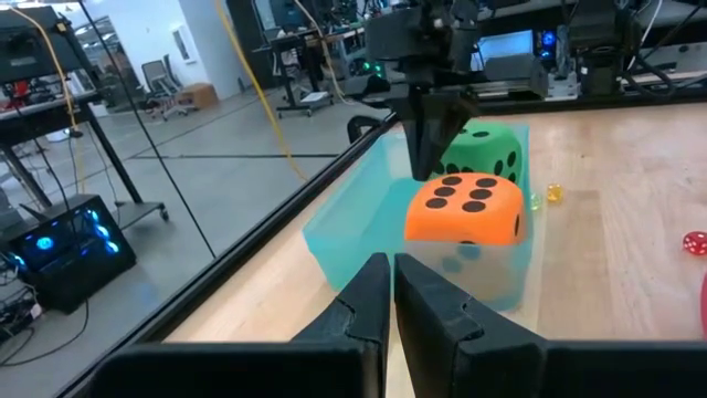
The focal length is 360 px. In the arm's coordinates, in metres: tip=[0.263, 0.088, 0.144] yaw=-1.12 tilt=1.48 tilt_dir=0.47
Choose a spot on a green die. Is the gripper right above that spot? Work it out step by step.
Green die: pixel (482, 148)
Where the gripper would land: below the picture
Offset right in the picture: about 0.103 m
Offset up in the picture: about 0.252 m
Picture right, in the arm's axes = (cos(yaw), sin(yaw)) = (cos(-1.12), sin(-1.12)) = (0.436, -0.900)
Picture up, in the arm's axes = (-sin(yaw), cos(yaw)) = (0.900, 0.436)
Move = offset right * picture right + offset up * picture up = 0.103 * (0.436, -0.900) + 0.252 * (0.900, 0.436) = (0.272, 0.017) m
New position = tip + move = (0.263, 0.088) + (0.272, 0.017) = (0.535, 0.105) m
Length of the move = sqrt(0.272^2 + 0.017^2) = 0.273 m
Lined up (within 0.02 m)? 0.273 >= 0.02, so no
